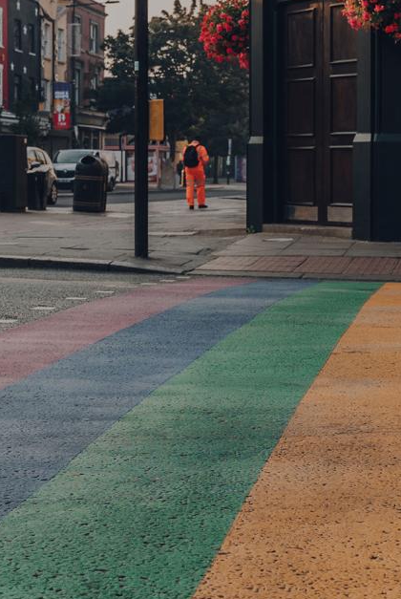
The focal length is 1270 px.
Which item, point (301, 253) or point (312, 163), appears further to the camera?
point (312, 163)

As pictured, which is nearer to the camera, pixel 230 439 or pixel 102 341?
pixel 230 439

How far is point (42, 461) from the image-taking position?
4775 mm

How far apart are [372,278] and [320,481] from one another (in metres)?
8.13

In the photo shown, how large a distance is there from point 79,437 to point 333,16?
12891 mm

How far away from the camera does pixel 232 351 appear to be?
7398 mm

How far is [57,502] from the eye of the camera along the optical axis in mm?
4206

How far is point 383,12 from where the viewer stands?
15.1m

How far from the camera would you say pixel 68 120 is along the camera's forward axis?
65.9 metres

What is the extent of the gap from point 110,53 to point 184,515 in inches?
2346

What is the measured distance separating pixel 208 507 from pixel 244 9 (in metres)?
15.6

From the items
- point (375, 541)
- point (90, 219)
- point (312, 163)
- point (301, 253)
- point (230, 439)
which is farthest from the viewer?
point (90, 219)

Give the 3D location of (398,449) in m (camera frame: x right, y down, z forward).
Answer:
(0.77, 0.58, 4.94)

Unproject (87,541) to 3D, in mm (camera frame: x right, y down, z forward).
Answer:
(-334, 714, 3779)

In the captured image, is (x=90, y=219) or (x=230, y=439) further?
(x=90, y=219)

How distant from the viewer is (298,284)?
468 inches

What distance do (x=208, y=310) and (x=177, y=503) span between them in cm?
530

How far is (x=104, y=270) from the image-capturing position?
526 inches

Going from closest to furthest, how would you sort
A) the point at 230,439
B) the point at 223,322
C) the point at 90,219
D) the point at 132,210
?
the point at 230,439 → the point at 223,322 → the point at 90,219 → the point at 132,210

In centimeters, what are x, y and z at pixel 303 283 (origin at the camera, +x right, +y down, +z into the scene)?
(97, -15, 1201)

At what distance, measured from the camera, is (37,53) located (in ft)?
216

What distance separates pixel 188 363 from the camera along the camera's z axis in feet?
22.9

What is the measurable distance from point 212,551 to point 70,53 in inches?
2801
